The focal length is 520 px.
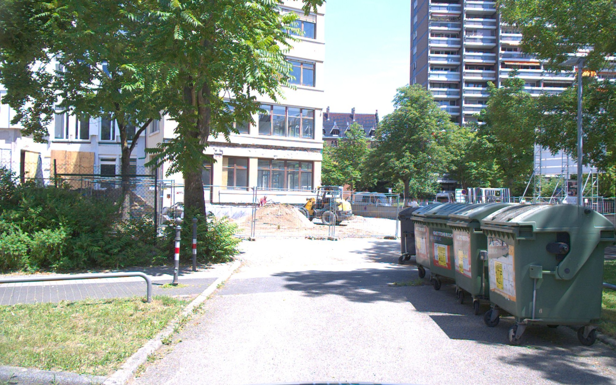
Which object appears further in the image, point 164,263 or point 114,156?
point 114,156

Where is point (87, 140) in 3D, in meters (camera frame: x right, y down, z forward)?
(-18.63, -3.83, 42.80)

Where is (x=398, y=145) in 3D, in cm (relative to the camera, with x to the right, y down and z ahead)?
(909, -443, 5501)

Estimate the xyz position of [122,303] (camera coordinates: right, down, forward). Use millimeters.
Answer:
(-2546, 1455, 6914)

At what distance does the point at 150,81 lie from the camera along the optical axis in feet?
30.2

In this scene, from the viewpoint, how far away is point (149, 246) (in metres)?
11.1

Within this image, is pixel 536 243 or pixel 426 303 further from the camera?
pixel 426 303

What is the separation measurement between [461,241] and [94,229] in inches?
300

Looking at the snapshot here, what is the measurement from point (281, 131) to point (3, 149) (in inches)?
947

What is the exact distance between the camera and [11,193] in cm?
1082

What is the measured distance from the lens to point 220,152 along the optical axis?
3949 centimetres

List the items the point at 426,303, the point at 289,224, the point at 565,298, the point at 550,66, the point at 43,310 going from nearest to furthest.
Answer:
1. the point at 565,298
2. the point at 43,310
3. the point at 426,303
4. the point at 550,66
5. the point at 289,224

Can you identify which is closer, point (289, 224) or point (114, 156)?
point (289, 224)

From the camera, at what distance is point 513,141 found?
16840mm

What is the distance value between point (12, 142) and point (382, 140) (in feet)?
108

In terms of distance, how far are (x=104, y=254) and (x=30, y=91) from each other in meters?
3.80

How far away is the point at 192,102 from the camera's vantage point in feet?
41.1

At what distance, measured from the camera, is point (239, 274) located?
10.6 meters

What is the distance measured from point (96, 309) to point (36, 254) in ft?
13.8

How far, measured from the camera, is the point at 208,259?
460 inches

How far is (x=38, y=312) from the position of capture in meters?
6.39

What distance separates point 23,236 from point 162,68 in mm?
4112

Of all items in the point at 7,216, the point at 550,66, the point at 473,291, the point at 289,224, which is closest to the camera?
the point at 473,291
